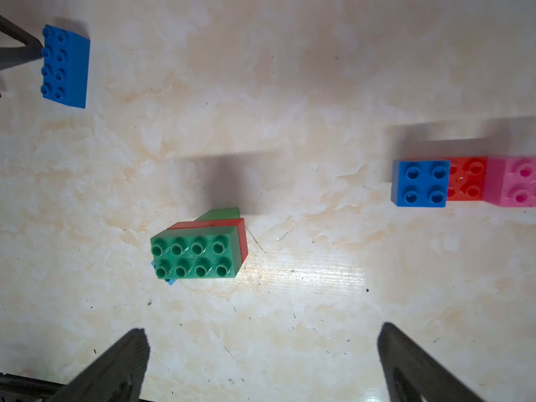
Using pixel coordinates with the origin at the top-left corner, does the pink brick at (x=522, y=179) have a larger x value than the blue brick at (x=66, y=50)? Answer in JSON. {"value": "yes"}
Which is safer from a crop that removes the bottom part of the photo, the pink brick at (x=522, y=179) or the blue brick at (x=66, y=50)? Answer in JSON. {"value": "the blue brick"}
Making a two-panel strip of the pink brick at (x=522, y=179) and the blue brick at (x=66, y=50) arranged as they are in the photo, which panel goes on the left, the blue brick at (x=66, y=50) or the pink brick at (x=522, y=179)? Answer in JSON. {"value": "the blue brick"}
